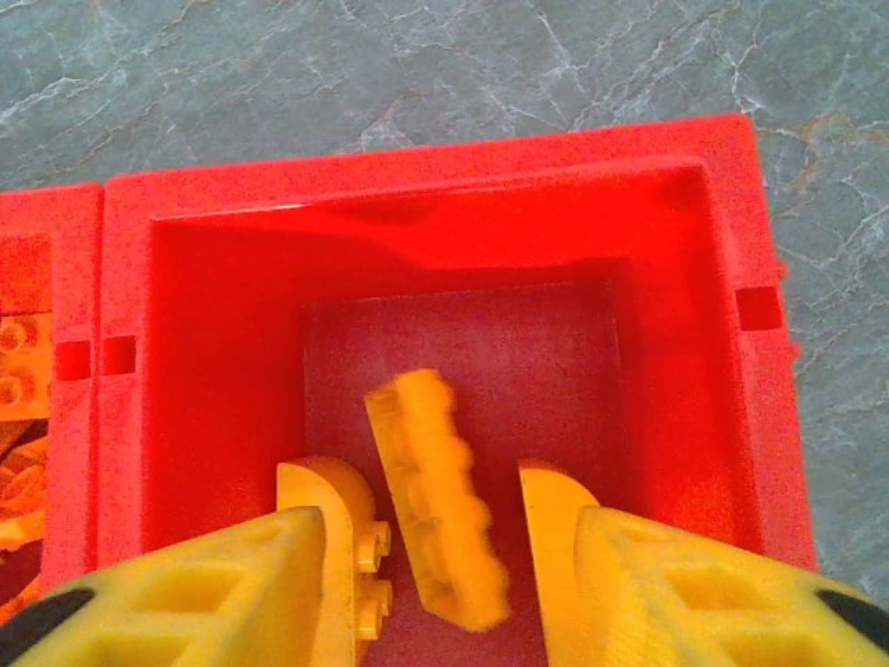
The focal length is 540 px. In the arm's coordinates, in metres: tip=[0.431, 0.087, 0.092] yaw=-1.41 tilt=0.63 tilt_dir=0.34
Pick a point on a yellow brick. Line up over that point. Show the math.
Yellow brick: pixel (424, 474)
Where the gripper would land: (473, 499)
Error right in the picture ≈ -0.012 m
Error up in the picture ≈ 0.005 m
Picture right, in the arm's axes = (cos(yaw), sin(yaw)) = (cos(-1.41), sin(-1.41)) = (0.160, -0.987)
Picture up, in the arm's axes = (-sin(yaw), cos(yaw)) = (0.987, 0.160)
Move = error right × picture right + error up × picture up = -0.012 × (0.160, -0.987) + 0.005 × (0.987, 0.160) = (0.003, 0.013) m
Goal = tip + move = (0.431, 0.087) + (0.003, 0.013) = (0.434, 0.100) m
Length of the move = √(0.003² + 0.013²) = 0.013 m
Lined up before the move (within 0.02 m)? 0.013 < 0.02, so yes
